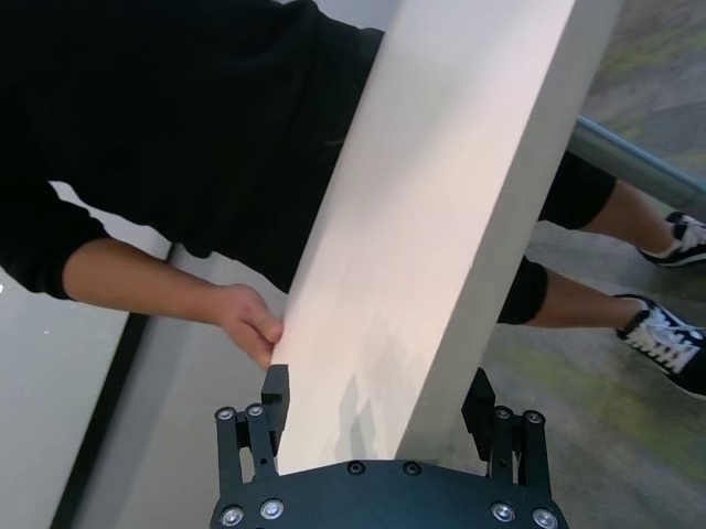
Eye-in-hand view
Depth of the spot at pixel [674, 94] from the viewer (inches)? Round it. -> 41 inches
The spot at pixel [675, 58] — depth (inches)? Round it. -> 43 inches
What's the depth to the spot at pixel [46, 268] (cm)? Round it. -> 52 centimeters
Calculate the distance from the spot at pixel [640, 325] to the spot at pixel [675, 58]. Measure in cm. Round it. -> 75 centimeters
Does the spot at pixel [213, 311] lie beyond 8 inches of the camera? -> yes
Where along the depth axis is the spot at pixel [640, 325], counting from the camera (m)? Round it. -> 0.81 meters
